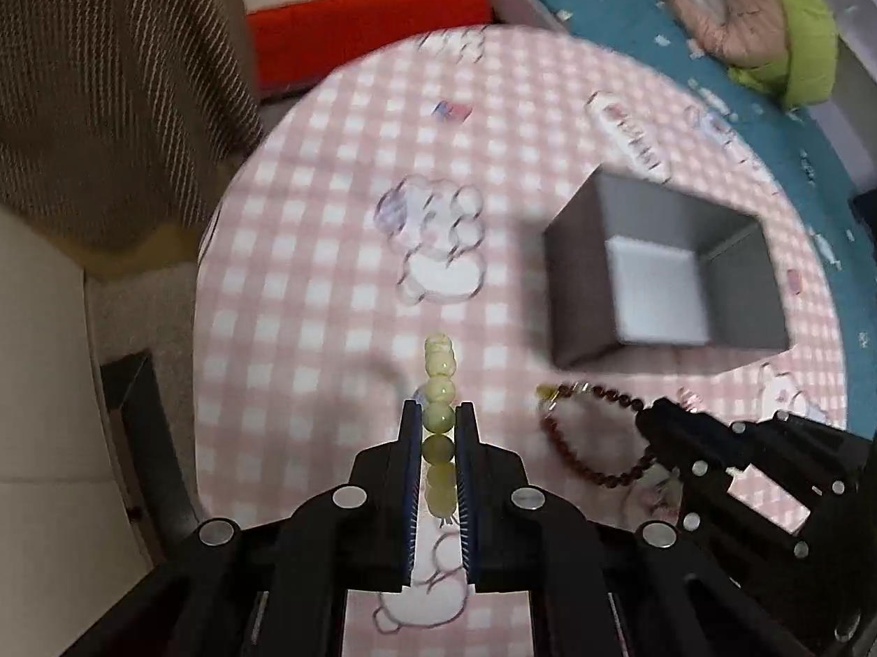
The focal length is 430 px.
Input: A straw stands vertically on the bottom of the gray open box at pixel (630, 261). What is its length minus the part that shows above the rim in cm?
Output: 6.5
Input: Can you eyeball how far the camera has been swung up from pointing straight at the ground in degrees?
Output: 20
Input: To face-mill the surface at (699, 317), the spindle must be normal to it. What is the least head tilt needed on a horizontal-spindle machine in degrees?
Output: 89
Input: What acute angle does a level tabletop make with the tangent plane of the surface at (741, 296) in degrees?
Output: 88
